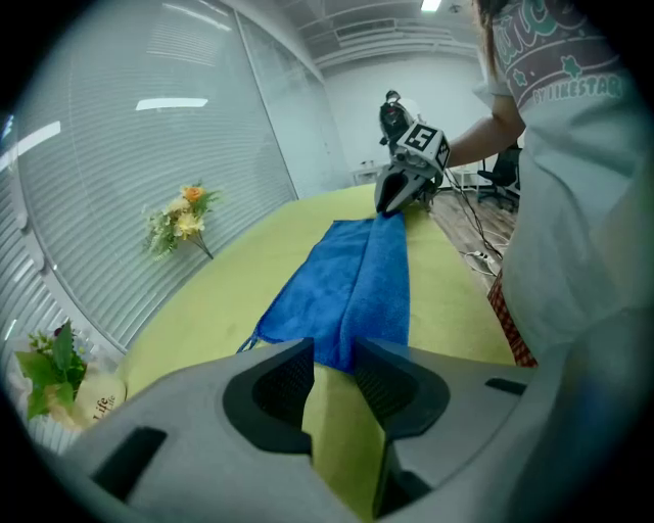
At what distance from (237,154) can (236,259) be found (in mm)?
508

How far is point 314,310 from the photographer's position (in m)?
0.164

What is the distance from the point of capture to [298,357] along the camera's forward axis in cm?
7.7

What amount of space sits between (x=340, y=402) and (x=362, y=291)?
98mm

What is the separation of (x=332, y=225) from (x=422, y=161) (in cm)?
22.6

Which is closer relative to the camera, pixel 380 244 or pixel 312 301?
pixel 312 301

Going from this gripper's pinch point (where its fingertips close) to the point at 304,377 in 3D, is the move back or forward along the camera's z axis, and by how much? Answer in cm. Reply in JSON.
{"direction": "back", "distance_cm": 2.9}

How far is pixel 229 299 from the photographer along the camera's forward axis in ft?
0.740

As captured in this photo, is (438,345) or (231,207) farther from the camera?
(231,207)

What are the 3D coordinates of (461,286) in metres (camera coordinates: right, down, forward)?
(0.136, 0.025, 0.132)

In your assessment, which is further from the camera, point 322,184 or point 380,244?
point 322,184

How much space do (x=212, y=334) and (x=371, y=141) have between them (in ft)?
10.186

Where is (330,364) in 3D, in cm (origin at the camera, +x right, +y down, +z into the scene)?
(0.0, 8.4, 11.4)

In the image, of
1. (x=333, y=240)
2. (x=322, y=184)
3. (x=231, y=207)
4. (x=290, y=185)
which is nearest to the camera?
(x=333, y=240)

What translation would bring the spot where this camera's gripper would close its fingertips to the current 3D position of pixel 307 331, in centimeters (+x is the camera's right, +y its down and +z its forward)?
(-3.1, 1.5, 3.3)

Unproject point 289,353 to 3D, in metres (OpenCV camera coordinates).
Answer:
(-0.022, 0.049, 0.074)

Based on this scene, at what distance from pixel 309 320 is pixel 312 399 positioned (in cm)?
7.5

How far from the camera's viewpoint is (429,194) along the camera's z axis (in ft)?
0.944

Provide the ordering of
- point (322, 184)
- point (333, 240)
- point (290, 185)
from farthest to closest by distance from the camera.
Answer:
point (322, 184) > point (290, 185) > point (333, 240)

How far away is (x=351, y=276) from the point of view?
0.190 metres

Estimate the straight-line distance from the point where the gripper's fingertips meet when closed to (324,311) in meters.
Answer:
0.051

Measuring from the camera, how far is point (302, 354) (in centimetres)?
8.0

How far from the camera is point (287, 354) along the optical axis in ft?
0.237

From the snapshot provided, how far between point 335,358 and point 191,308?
0.296m

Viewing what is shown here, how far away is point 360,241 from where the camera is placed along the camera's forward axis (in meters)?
0.249

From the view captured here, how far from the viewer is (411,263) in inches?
7.20

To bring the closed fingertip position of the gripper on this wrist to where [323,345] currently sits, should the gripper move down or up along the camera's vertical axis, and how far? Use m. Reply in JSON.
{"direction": "down", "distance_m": 0.020}
